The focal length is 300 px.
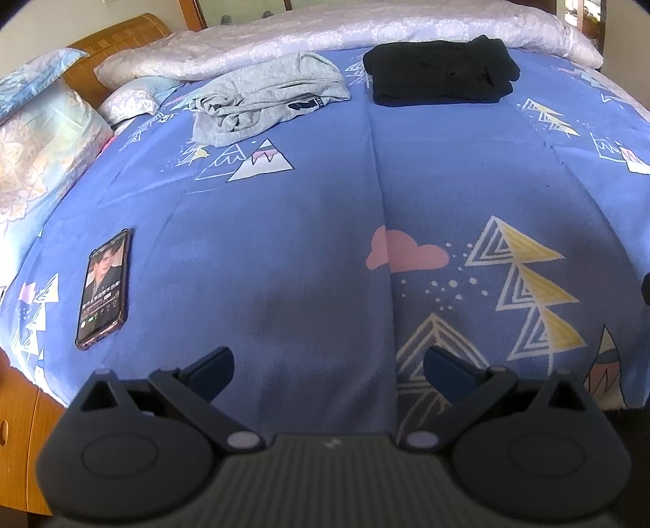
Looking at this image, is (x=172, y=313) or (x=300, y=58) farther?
(x=300, y=58)

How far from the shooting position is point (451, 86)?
36.0cm

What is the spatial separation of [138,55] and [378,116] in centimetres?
110.9

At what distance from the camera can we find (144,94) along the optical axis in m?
0.677

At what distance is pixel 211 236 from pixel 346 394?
0.689 ft

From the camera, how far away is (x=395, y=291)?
211mm

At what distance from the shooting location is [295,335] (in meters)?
0.204

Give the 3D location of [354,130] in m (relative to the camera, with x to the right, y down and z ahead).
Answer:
(0.029, -0.198, 0.367)

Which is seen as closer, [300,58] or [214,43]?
[300,58]

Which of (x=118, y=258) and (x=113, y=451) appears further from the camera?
(x=118, y=258)

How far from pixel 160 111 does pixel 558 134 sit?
3.143 feet

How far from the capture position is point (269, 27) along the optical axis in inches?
34.43

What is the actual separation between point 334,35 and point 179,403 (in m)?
0.943

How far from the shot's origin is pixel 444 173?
0.286 metres

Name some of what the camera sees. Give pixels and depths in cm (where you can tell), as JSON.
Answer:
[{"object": "bed", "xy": [304, 227], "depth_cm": 27.0}, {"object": "pillow", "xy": [36, 134]}]

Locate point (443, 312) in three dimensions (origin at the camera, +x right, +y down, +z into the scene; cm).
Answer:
(7.4, 2.2, 19.2)

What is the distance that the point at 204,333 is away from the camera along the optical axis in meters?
0.218

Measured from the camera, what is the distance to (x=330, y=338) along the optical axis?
19.8 centimetres
